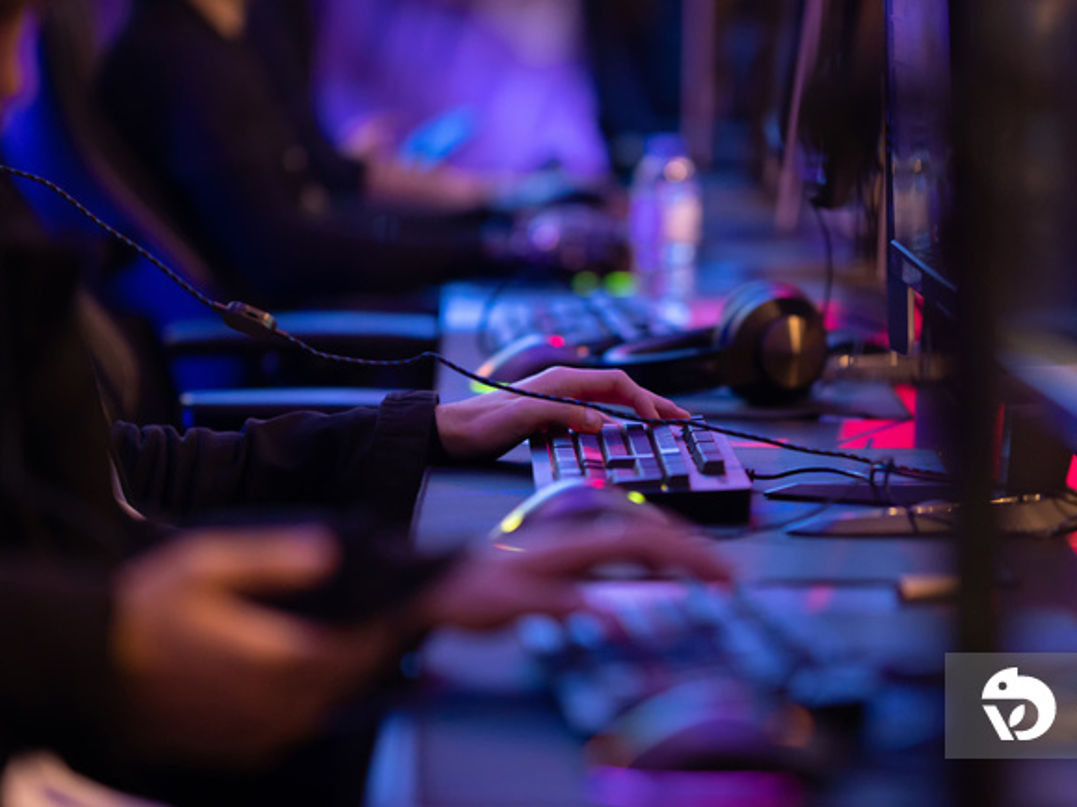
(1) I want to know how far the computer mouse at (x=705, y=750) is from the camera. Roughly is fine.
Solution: 907 mm
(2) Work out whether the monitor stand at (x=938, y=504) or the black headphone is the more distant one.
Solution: The black headphone
